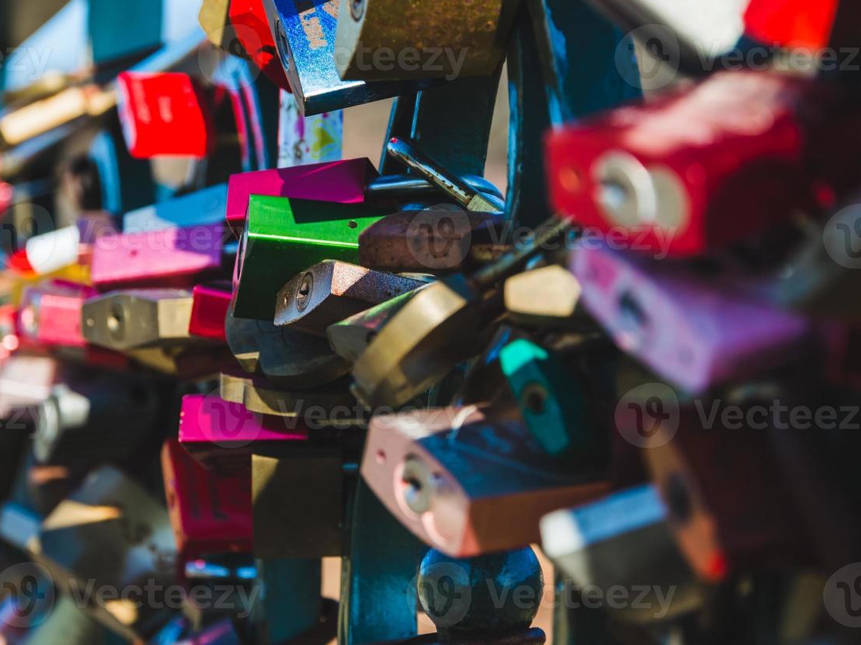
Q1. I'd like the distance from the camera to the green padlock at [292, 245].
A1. 35.7cm

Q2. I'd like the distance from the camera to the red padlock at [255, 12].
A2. 37.9cm

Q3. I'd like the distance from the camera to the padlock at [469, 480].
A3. 29.8cm

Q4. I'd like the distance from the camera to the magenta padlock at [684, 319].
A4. 25.2cm

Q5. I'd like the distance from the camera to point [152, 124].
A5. 48.4cm

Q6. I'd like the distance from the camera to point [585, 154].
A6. 25.5cm

